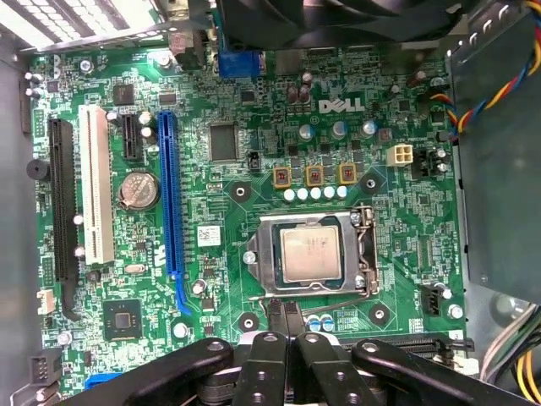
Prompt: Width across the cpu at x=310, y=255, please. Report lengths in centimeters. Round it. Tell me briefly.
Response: The real-world width of the cpu at x=310, y=255 is close to 3 cm.

